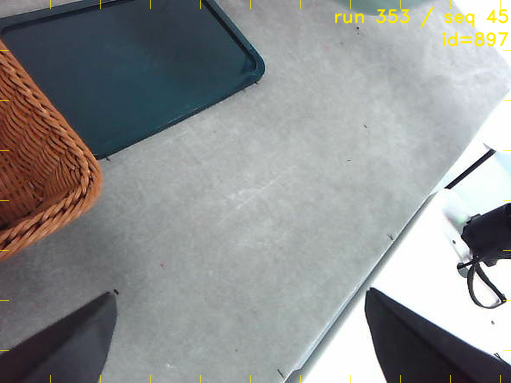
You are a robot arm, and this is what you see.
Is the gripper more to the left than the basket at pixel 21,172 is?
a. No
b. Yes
a
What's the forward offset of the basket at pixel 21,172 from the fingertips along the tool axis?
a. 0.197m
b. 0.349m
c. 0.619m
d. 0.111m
a
